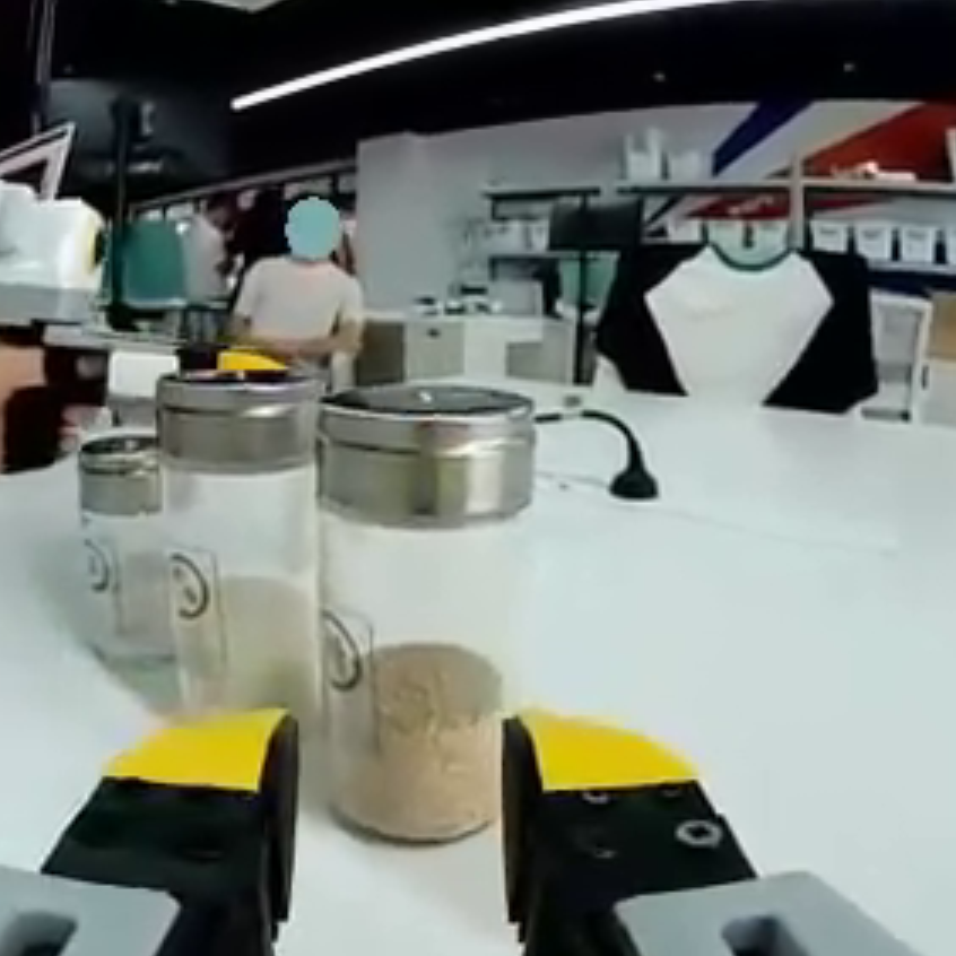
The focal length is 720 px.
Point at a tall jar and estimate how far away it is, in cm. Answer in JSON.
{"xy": [425, 466], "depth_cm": 15.8}
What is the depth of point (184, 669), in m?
0.224
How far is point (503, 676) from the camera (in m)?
0.177
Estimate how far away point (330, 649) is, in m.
0.177
